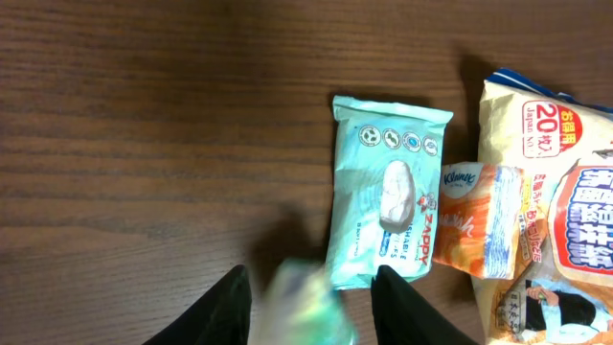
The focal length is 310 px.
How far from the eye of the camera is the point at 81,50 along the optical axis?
6.60 inches

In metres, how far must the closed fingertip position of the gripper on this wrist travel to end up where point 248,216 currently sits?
0.109

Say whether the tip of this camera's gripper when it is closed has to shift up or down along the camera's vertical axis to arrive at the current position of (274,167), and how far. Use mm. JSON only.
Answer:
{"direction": "up", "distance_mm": 38}

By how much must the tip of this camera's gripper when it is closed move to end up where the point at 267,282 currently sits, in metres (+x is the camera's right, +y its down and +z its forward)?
(-0.025, 0.037, 0.106)

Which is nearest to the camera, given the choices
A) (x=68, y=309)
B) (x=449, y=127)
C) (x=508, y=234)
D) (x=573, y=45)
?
(x=68, y=309)

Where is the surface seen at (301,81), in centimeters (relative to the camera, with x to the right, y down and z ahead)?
(-0.5, -6.1, 20.7)

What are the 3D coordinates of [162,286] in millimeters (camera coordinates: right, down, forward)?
(-86, 66, 182)

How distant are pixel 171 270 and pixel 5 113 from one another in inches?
4.66

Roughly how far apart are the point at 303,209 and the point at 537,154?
0.160 meters

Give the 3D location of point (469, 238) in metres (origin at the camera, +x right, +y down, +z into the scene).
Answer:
(0.103, 0.041, 0.196)

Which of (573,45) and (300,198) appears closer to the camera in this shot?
(300,198)

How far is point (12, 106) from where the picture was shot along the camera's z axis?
15.9 centimetres

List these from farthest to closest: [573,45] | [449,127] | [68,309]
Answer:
[573,45], [449,127], [68,309]

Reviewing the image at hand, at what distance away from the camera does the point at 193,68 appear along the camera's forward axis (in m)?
0.186

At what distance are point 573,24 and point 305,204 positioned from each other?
1.025 feet

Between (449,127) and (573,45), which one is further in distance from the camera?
(573,45)

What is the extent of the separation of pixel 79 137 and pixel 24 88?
0.034 metres

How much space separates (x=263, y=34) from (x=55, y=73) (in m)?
0.118

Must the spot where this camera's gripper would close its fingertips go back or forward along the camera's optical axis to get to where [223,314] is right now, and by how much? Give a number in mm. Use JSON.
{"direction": "back", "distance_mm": 22}

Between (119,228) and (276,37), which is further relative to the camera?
(276,37)

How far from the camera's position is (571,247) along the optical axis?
0.218 meters

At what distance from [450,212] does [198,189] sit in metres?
0.166

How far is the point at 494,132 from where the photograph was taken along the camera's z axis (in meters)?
0.215

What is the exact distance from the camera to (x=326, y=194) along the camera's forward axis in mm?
214

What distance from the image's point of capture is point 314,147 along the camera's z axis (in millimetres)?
210

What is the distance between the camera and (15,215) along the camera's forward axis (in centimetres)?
16.0

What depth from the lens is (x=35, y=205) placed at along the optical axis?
16.2 cm
